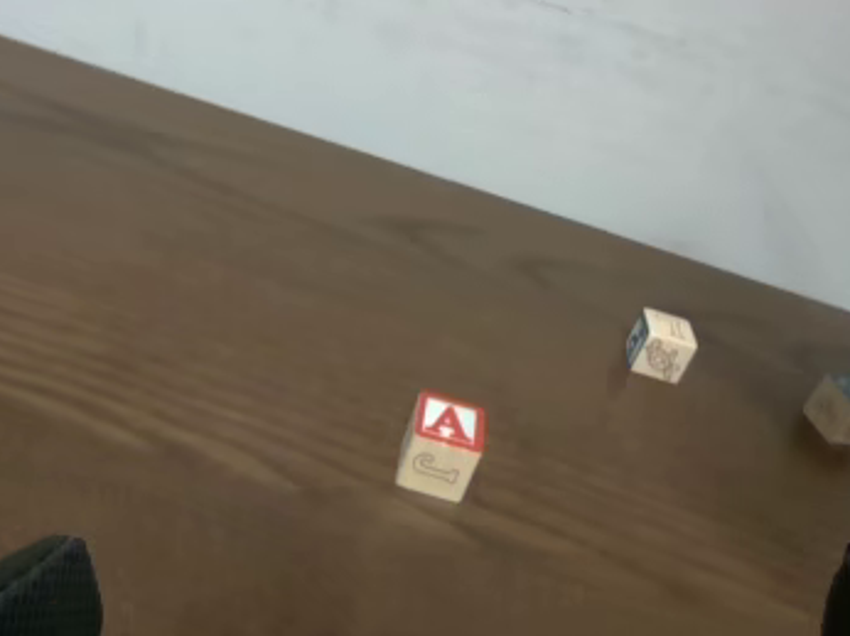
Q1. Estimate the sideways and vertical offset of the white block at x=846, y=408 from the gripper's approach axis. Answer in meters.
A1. Go 0.228 meters right and 0.190 meters down.

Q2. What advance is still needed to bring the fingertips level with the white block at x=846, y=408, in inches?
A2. 12.6 inches along the approach axis.

